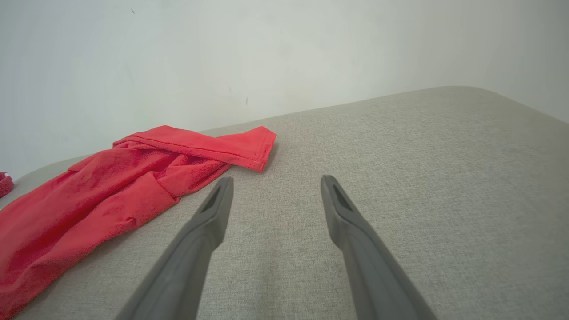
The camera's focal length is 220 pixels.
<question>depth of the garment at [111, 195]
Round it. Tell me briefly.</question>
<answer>The garment at [111, 195] has a depth from the camera of 24 centimetres.</answer>
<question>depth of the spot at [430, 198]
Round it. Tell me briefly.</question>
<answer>The spot at [430, 198] has a depth from the camera of 19 centimetres.</answer>
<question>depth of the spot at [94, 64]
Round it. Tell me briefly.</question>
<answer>The spot at [94, 64] has a depth from the camera of 53 centimetres.</answer>
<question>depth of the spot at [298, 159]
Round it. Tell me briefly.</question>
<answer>The spot at [298, 159] has a depth from the camera of 27 centimetres.</answer>
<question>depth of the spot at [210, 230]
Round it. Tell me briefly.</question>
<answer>The spot at [210, 230] has a depth from the camera of 8 centimetres.</answer>
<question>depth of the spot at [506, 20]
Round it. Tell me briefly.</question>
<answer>The spot at [506, 20] has a depth from the camera of 45 centimetres.</answer>
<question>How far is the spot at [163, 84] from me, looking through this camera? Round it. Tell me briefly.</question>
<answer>The spot at [163, 84] sits 56 centimetres from the camera.</answer>
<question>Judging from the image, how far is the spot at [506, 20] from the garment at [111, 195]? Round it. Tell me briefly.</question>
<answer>The spot at [506, 20] and the garment at [111, 195] are 82 centimetres apart.</answer>
